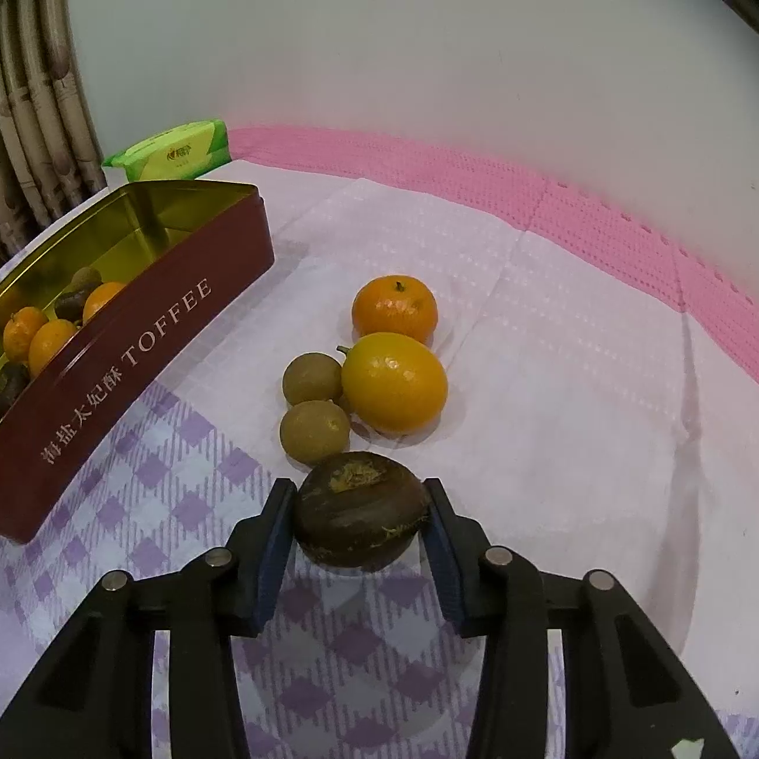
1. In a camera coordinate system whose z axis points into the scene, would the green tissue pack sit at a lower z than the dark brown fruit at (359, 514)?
No.
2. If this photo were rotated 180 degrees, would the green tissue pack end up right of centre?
Yes.
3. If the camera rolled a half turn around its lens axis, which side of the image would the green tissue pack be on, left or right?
Right.
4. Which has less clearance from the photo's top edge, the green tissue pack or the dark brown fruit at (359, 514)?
The green tissue pack.
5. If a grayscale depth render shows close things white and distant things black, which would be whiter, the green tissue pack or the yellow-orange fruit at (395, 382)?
The yellow-orange fruit.
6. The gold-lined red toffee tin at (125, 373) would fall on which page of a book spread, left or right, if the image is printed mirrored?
Right.
